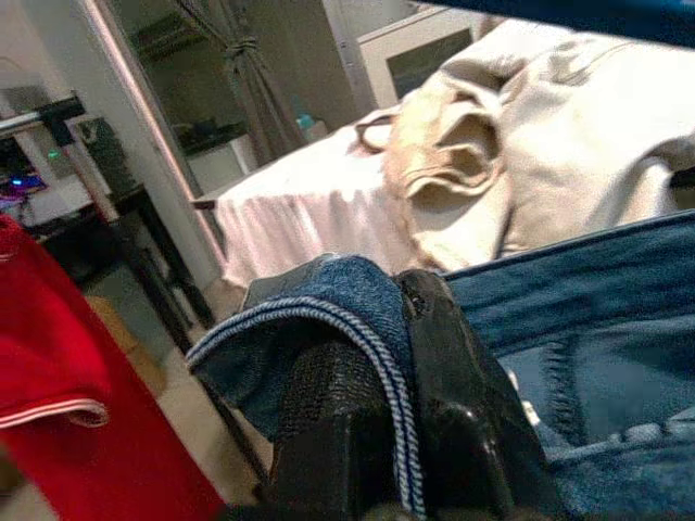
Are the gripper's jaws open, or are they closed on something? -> Closed on some fabric
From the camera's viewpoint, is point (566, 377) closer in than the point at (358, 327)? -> No.
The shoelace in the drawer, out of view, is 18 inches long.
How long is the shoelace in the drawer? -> 18 inches
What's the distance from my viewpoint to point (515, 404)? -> 6 cm.
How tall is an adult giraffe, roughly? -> An adult giraffe is usually about 4.3 to 5.5 metres tall.
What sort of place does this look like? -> It looks like an indoor room with clothes around and a curtain in the background.
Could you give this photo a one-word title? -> Laundry
